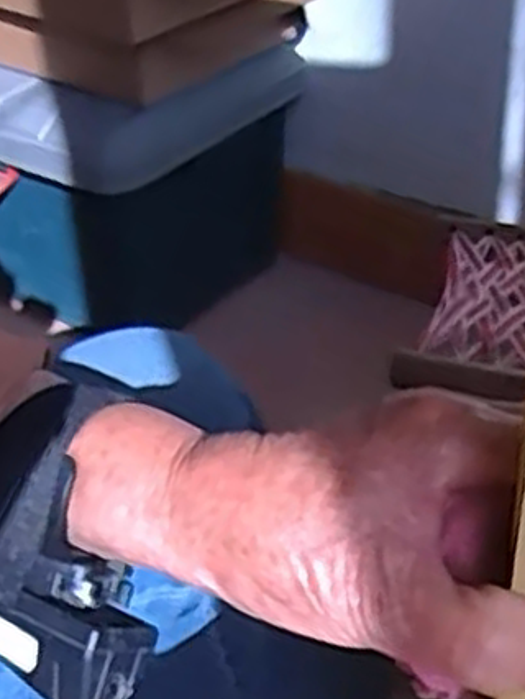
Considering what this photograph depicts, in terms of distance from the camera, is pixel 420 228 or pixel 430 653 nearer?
pixel 430 653

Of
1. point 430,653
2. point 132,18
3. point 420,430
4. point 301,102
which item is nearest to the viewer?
point 430,653

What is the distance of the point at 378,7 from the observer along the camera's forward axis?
4.045ft

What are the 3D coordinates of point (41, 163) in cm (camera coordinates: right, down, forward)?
(-24.3, -20.5, 114.9)

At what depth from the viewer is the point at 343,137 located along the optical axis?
135.5 cm

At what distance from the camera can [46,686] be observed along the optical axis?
31.8 centimetres

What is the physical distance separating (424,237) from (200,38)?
44.2 cm

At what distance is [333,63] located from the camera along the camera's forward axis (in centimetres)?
130.4

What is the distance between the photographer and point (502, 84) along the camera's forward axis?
3.969ft

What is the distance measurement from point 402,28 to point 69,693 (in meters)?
1.11

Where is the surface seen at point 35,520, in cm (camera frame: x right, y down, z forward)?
(-6.2, 4.7, 28.9)

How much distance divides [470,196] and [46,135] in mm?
526

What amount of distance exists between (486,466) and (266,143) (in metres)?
1.18

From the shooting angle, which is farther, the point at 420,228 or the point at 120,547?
the point at 420,228

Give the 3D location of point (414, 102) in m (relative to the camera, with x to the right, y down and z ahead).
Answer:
(0.185, -0.302, 1.295)

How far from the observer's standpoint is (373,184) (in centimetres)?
137.7

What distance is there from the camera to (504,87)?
1208 millimetres

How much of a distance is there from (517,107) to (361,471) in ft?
3.35

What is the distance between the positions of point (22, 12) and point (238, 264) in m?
0.51

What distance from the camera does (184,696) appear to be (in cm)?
62.6

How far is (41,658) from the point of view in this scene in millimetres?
316

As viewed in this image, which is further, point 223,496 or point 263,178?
point 263,178

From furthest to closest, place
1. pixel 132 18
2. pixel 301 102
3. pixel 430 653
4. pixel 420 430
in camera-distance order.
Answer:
pixel 301 102, pixel 132 18, pixel 420 430, pixel 430 653
